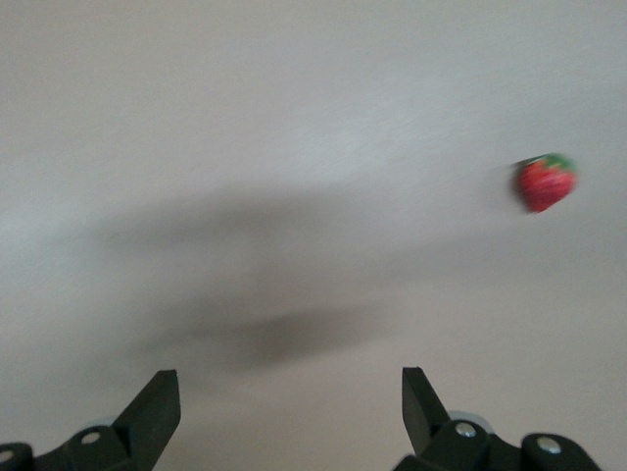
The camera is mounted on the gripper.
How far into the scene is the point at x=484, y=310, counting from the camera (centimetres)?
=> 27.6 centimetres
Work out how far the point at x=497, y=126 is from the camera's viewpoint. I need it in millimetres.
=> 255 millimetres
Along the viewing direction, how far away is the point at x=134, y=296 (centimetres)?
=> 26.8 centimetres
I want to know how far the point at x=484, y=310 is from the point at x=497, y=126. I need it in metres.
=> 0.131 metres
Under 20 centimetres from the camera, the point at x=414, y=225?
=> nope
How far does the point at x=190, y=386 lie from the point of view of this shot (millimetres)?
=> 280 millimetres
